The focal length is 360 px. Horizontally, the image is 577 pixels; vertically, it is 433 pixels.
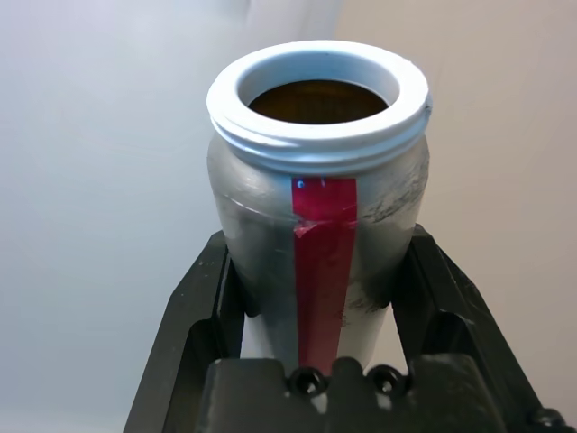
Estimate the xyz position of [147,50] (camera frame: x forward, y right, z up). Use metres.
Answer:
(0.309, -0.125, 0.148)

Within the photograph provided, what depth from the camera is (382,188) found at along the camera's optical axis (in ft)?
0.24

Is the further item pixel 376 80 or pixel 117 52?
pixel 117 52

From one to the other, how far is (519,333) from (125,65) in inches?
14.71

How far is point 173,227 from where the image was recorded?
1.102ft

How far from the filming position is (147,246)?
0.34 m

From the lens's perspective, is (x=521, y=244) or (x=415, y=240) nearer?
(x=415, y=240)

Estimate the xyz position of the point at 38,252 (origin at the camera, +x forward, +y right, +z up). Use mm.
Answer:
(327, -234, -31)

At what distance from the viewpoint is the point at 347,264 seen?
81mm

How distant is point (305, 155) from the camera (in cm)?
6.6

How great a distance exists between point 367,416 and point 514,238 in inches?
10.15

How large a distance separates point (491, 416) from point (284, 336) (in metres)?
0.06

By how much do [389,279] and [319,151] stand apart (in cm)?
4.6

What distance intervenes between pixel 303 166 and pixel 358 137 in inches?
0.45

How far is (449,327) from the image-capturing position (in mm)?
78

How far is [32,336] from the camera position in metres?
0.34

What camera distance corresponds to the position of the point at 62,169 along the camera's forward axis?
1.042 ft

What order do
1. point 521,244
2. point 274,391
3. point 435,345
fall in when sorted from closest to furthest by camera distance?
1. point 274,391
2. point 435,345
3. point 521,244

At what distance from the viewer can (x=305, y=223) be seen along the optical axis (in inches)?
2.86

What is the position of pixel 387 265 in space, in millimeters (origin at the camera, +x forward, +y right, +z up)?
(89, 24, -12)

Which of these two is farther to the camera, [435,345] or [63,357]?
[63,357]

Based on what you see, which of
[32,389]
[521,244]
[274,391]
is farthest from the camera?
[32,389]

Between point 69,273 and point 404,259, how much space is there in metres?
0.34
